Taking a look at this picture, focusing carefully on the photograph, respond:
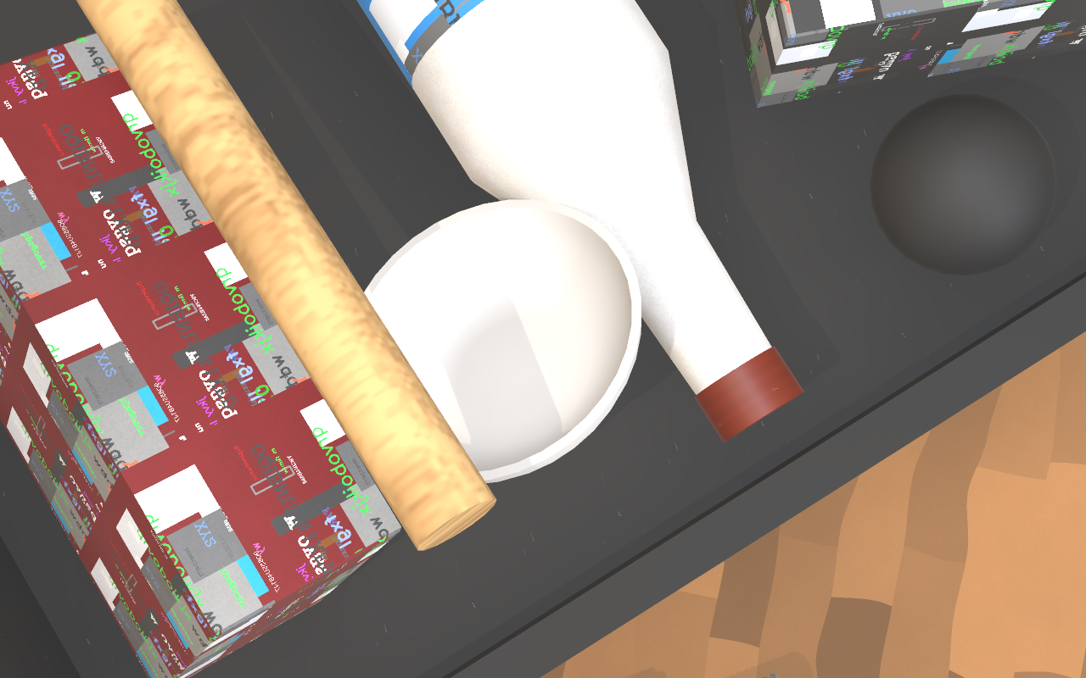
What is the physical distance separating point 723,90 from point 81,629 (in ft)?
0.935

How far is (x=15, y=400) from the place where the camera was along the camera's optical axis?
1.592 ft

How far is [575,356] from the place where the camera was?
0.492 meters

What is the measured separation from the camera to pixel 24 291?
1.432 ft

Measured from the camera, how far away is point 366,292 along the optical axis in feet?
1.646

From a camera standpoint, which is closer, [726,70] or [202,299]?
[202,299]

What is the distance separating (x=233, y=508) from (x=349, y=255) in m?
0.135

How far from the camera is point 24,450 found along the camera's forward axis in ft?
1.652

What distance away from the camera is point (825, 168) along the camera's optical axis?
1.811ft

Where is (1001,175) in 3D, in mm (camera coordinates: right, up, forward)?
(142, 51, 492)

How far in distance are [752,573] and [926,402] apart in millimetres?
99

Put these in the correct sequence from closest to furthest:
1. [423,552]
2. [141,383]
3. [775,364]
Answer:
[141,383] < [775,364] < [423,552]

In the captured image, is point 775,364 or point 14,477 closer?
point 775,364

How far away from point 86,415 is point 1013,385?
30.6 centimetres

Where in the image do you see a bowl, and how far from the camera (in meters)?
(515,327), 0.505 meters

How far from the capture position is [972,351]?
1.541 feet

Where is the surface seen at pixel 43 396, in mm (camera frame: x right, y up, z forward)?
(-144, -16, 458)

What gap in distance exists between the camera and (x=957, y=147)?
0.494 metres
